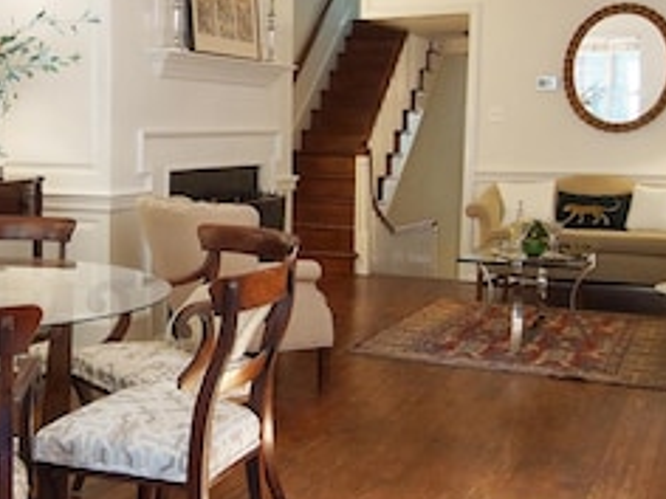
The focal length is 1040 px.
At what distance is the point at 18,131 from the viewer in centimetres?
514

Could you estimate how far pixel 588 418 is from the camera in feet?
14.6

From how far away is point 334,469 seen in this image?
364cm

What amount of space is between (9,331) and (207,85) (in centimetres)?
434

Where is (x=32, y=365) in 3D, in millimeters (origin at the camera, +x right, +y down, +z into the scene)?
(-714, 278, 2403)

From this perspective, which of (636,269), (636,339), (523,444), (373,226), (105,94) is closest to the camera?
(523,444)

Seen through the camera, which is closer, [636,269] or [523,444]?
[523,444]

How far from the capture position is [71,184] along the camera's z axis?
507cm

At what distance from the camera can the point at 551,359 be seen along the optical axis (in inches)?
214

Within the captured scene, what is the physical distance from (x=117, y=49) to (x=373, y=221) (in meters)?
4.12

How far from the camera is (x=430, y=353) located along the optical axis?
5.49 meters

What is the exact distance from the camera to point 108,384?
2935 mm

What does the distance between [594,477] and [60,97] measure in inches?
118

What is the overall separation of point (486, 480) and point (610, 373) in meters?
1.78

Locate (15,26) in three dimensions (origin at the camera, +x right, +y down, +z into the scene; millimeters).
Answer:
(-1603, -1135, 5069)

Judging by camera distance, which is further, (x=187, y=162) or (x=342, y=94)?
(x=342, y=94)

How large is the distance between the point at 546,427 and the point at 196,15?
110 inches

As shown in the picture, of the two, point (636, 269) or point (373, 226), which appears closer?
point (636, 269)

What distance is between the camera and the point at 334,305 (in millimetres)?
6816

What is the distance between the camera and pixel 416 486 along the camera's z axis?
11.5ft

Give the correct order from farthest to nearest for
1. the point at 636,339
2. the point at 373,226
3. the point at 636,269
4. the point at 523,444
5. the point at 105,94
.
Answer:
the point at 373,226, the point at 636,269, the point at 636,339, the point at 105,94, the point at 523,444

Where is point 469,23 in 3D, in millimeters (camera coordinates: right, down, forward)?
(1037, -1789, 8561)

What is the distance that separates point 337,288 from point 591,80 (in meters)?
2.48
